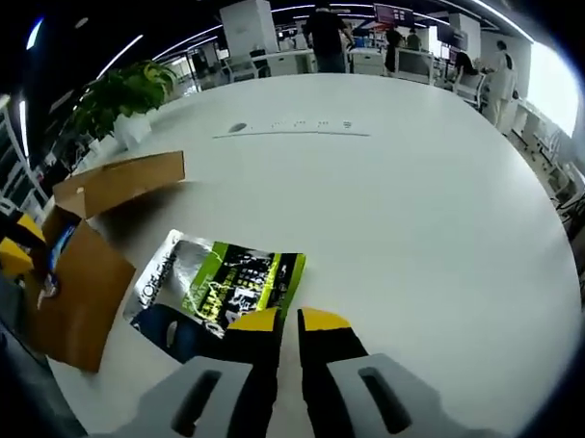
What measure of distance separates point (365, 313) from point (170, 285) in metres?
0.172

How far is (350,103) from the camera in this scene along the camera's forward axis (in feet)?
1.285

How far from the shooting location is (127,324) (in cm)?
13.2

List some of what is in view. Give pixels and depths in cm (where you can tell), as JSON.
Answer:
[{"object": "table", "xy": [413, 186], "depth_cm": 20.2}, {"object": "box", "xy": [86, 252]}]

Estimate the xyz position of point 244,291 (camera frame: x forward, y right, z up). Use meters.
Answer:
(0.151, -0.038, -0.057)

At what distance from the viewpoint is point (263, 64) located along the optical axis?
8.169 feet

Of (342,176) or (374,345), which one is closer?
(374,345)

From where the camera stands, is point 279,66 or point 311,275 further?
point 279,66

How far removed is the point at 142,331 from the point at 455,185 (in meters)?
0.383

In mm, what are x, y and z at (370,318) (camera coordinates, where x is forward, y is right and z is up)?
(125, 56, -70)

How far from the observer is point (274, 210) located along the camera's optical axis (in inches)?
8.07

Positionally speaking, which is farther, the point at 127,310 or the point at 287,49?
the point at 287,49

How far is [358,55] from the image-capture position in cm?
192.4

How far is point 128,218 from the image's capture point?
9.48 inches

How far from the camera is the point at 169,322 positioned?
13.6 cm

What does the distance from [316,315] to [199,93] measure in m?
1.142

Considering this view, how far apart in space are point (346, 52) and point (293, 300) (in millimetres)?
2892

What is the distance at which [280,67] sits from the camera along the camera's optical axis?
2.288 metres
